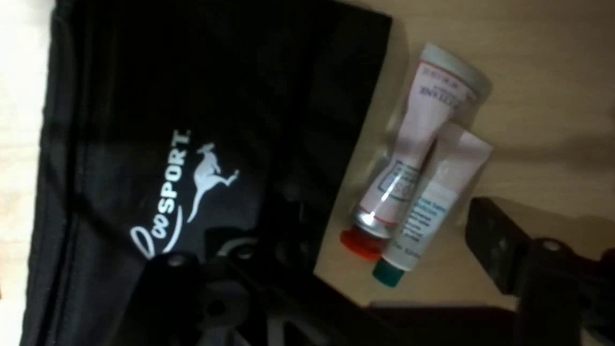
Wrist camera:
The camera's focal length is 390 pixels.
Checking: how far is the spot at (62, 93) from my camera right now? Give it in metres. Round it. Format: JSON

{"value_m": 0.14}

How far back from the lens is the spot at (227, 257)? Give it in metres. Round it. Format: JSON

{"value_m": 0.11}

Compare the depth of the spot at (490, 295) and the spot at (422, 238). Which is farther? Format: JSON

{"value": "spot at (490, 295)"}

